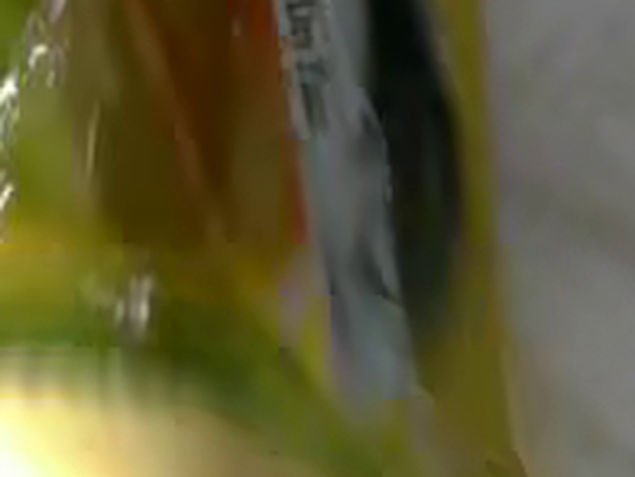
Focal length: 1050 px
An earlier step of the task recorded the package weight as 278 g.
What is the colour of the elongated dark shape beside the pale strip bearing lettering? Black or very dark green
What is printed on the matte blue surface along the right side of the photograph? The surface along the right side is grey rather than blue, and no print is visible on it.
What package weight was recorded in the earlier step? 278 g
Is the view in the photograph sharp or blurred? Blurred
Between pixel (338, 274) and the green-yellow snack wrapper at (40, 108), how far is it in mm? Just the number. 31
